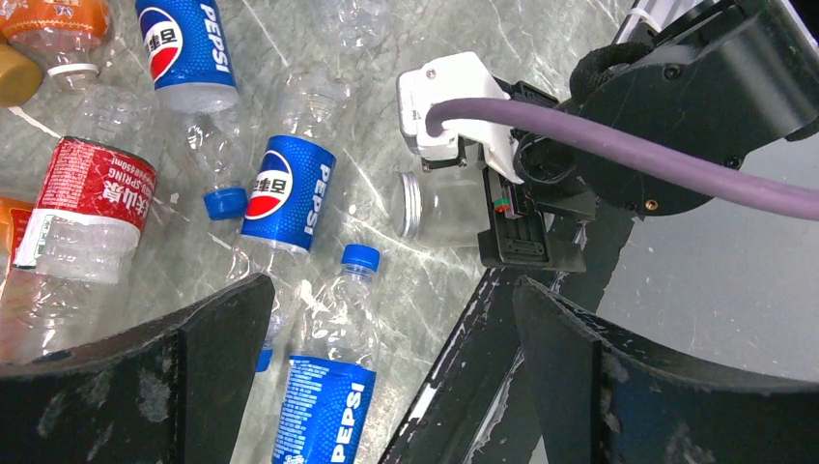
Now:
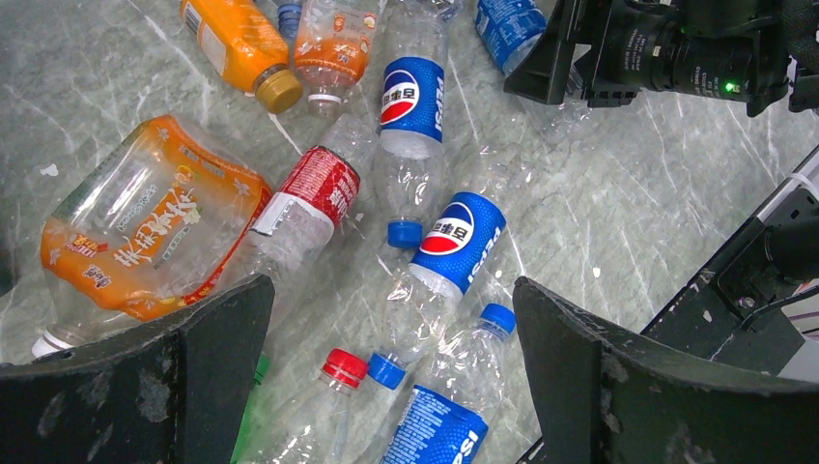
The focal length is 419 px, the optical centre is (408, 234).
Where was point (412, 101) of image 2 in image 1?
[176, 45]
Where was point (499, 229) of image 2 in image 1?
[327, 165]
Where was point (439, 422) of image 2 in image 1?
[319, 387]
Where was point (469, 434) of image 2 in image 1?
[353, 387]
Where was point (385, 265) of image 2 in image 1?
[223, 241]
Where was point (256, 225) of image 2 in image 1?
[16, 258]
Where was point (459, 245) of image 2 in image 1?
[281, 199]
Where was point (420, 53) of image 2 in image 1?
out of view
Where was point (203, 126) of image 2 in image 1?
out of view
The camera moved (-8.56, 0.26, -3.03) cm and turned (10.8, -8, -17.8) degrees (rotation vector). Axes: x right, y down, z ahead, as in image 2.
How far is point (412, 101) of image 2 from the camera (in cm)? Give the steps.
Same point in image 1: (176, 45)
Lens distortion: small
Corrected for the turn = (176, 45) rotated by (-10.8, 8, 17.8) degrees = (308, 95)
Disparity in x = 308 - 412 = -104 px
Pixels from centre = 308 - 408 = -100 px
Depth = (focal length * move right - pixels from centre * move ahead) / disparity = (419 * (-8.56) - (-100) * (-3.03)) / (-104) = (-3586.64 - 303) / (-104) = -3889.64 / (-104) = 37.4 cm
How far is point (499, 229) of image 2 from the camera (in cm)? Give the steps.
Same point in image 1: (327, 165)
Lens distortion: small
Corrected for the turn = (327, 165) rotated by (-10.8, 8, 17.8) degrees = (399, 232)
Disparity in x = 399 - 499 = -100 px
Pixels from centre = 399 - 408 = -9 px
Depth = (focal length * move right - pixels from centre * move ahead) / disparity = (419 * (-8.56) - (-9) * (-3.03)) / (-100) = (-3586.64 - 27.27) / (-100) = -3613.91 / (-100) = 36.1 cm
